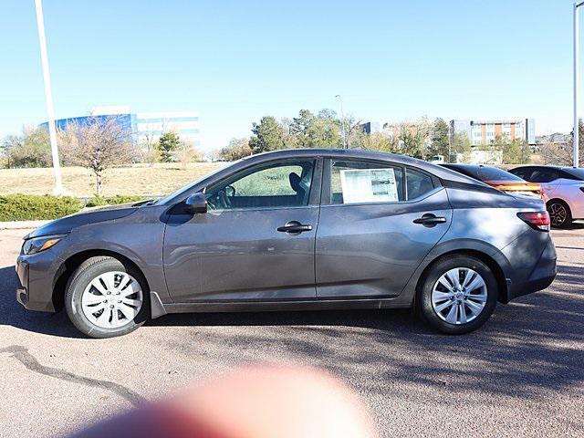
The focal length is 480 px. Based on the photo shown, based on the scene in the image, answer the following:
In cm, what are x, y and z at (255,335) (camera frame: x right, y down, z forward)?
(-33, 105, 430)

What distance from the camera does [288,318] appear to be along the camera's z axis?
477 centimetres

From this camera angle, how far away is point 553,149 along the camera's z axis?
153 ft

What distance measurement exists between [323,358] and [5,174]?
170 ft

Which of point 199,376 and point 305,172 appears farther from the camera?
point 305,172

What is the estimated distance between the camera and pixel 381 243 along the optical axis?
13.4 feet

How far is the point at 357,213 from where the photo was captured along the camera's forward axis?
13.6ft

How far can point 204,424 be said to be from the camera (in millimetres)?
2848

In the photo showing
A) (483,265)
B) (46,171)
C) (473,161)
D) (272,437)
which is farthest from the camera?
(473,161)

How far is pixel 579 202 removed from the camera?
1031cm

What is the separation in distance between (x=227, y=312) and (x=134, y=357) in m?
1.02

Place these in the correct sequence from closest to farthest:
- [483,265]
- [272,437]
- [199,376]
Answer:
[272,437]
[199,376]
[483,265]

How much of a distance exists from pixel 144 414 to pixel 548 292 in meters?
4.63

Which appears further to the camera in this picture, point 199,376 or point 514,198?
point 514,198

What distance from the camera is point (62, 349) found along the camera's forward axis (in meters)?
4.02

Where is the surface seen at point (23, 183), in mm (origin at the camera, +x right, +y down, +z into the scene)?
(-21904, -2864, 38875)

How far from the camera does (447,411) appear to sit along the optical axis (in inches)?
117

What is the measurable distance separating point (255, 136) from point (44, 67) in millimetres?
43212

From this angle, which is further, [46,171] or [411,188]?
[46,171]

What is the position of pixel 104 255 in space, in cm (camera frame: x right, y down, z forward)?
(-164, 32, 417)

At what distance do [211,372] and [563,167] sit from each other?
1058 centimetres

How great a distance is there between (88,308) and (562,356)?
3.93 meters

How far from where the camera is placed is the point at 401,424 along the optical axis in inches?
111
